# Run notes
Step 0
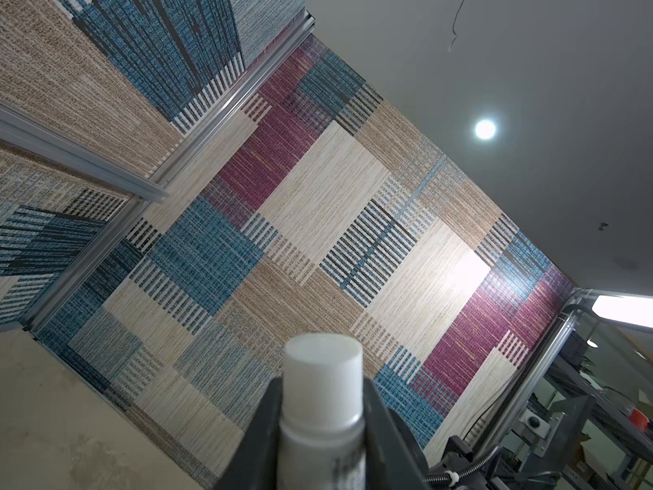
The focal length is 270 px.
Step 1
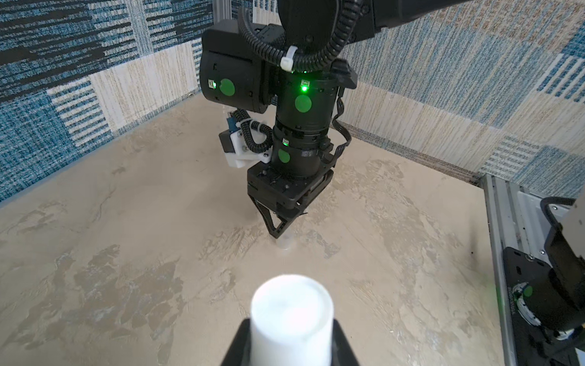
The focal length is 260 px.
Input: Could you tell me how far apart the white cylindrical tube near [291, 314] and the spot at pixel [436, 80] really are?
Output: approximately 61.1 centimeters
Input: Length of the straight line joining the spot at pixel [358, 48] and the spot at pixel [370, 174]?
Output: approximately 26.6 centimeters
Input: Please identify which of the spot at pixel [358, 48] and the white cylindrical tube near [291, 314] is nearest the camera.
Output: the white cylindrical tube near [291, 314]
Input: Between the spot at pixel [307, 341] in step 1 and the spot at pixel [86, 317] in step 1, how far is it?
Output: approximately 35.2 centimeters
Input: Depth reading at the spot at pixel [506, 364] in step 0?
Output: approximately 75.2 centimeters
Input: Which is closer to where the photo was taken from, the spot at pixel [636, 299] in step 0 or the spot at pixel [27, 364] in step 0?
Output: the spot at pixel [27, 364] in step 0
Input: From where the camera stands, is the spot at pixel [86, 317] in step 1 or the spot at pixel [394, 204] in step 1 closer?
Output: the spot at pixel [86, 317] in step 1
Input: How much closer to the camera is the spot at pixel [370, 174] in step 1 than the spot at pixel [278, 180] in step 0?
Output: 14.8 centimeters
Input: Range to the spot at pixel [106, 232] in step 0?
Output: approximately 63.1 centimeters
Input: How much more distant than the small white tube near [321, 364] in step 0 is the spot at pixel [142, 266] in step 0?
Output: approximately 58.8 centimeters
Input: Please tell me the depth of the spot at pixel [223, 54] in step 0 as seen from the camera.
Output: approximately 55.6 centimeters
